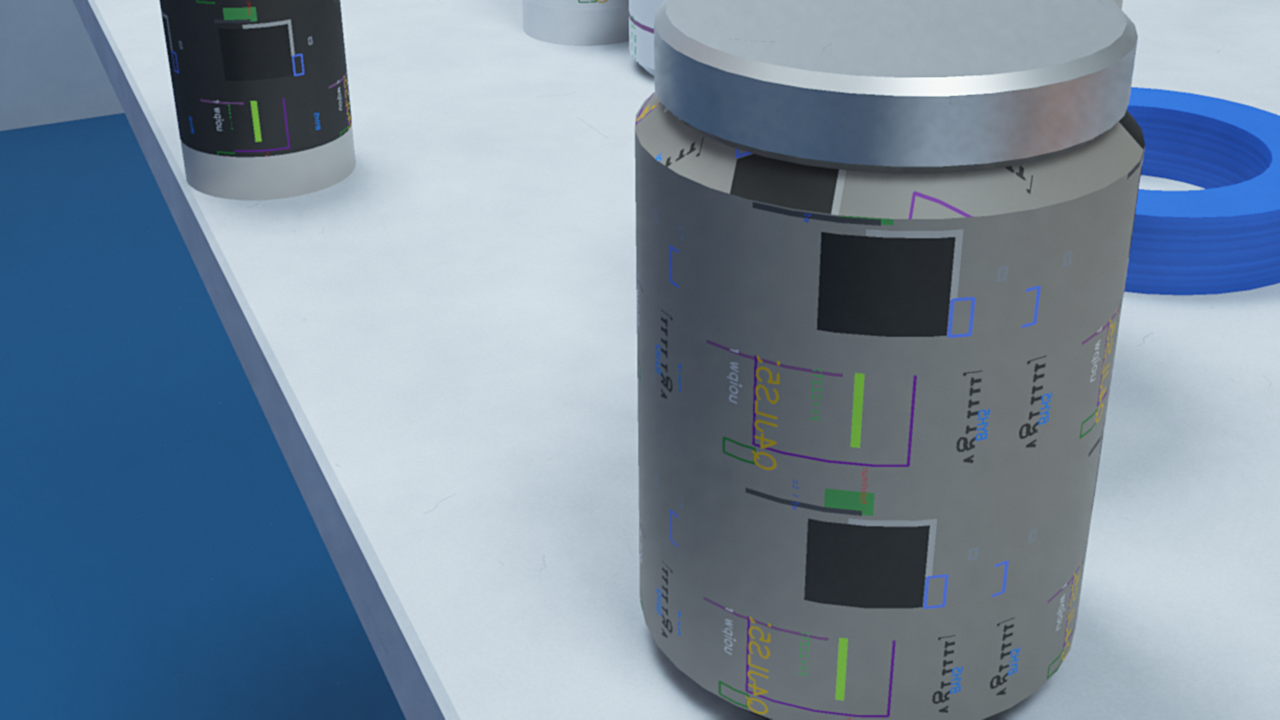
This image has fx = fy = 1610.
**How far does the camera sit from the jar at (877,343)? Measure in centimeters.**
25.1 cm.

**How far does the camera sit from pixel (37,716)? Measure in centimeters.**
170.4 cm.

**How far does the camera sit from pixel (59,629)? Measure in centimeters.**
183.7 cm.

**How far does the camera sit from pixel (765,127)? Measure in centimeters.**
24.6 cm.

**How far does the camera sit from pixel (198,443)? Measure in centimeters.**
220.3 cm.

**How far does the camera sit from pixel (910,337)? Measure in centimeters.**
25.0 cm.

